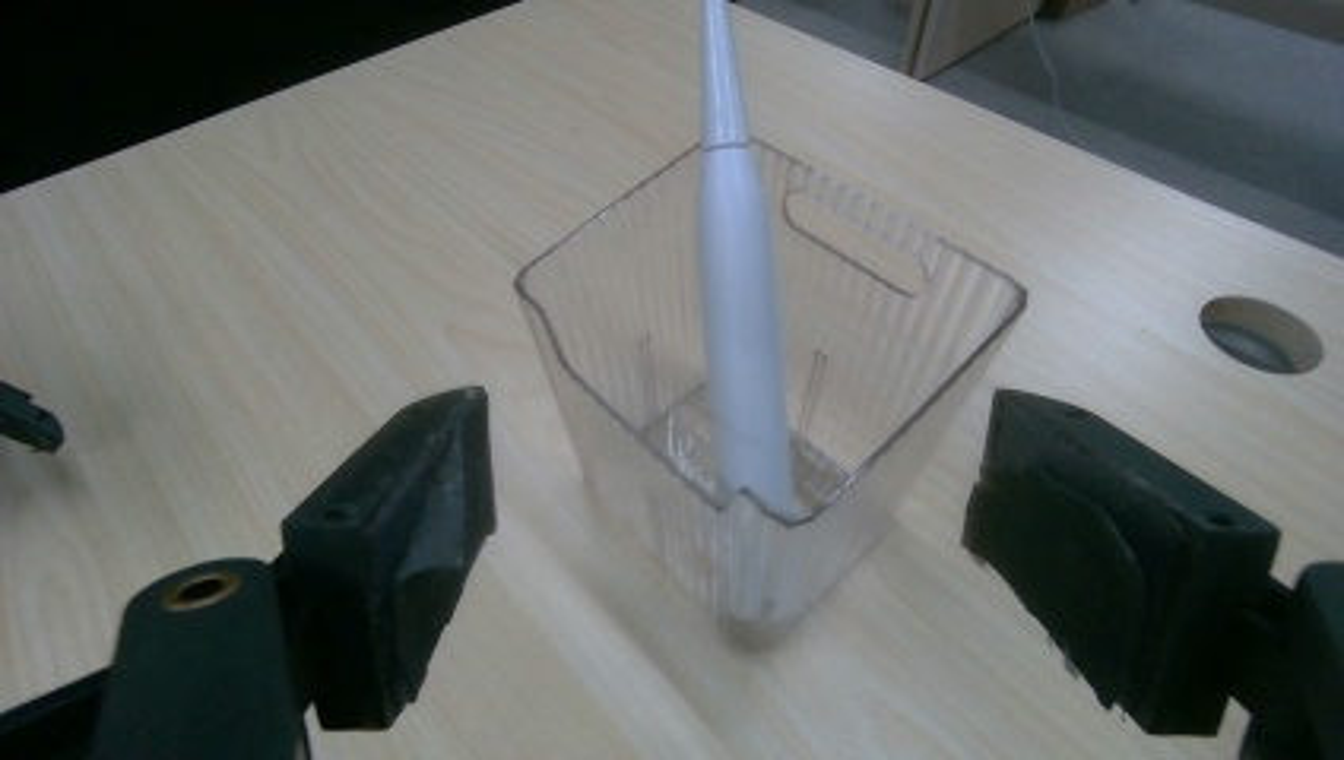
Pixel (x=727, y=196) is 112 mm above the table.
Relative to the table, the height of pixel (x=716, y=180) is 115 mm.
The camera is 239 mm above the table.
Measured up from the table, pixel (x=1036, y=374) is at 0 mm.
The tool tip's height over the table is 148 mm.
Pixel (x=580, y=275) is 94 mm above the table.
